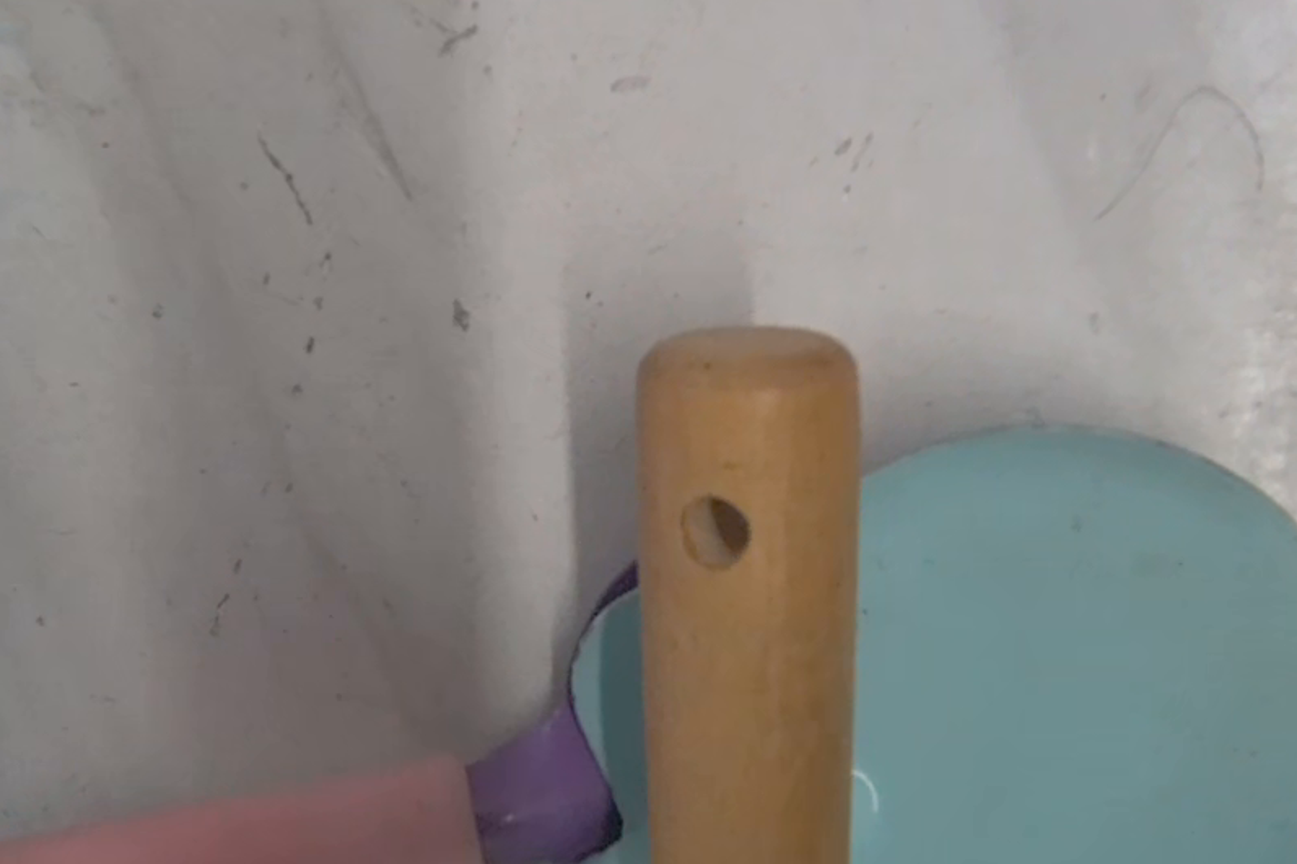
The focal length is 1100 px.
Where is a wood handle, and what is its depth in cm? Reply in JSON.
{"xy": [747, 700], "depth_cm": 10.7}
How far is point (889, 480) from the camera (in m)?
0.118
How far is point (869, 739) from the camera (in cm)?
12.3
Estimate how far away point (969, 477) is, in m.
0.115
